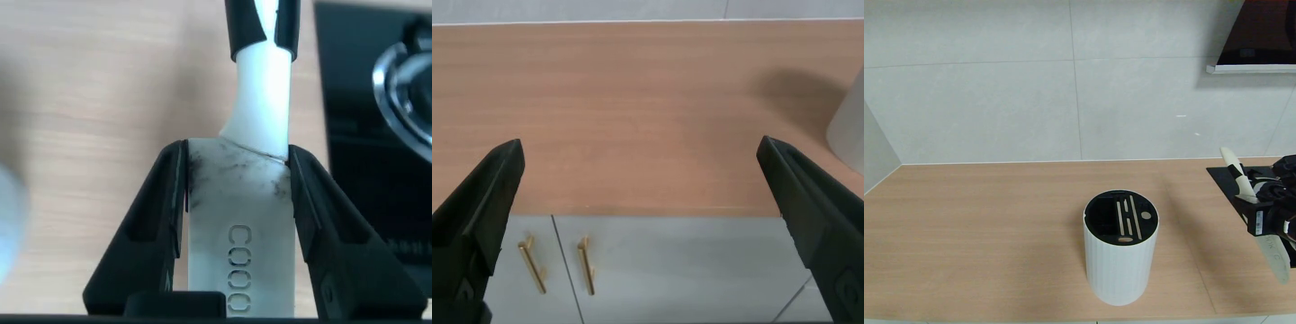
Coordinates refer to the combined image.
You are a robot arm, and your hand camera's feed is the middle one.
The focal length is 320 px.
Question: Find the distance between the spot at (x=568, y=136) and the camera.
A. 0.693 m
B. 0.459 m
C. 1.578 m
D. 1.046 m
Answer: B.

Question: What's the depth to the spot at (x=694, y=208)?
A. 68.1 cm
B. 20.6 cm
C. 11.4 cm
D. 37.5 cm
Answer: D.

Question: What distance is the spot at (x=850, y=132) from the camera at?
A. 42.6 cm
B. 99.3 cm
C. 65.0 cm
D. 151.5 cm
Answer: A.

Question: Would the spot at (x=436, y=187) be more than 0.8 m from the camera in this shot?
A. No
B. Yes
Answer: A.

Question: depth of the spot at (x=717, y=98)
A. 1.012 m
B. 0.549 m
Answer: B.

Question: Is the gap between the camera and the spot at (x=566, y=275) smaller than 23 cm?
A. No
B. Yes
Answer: A.

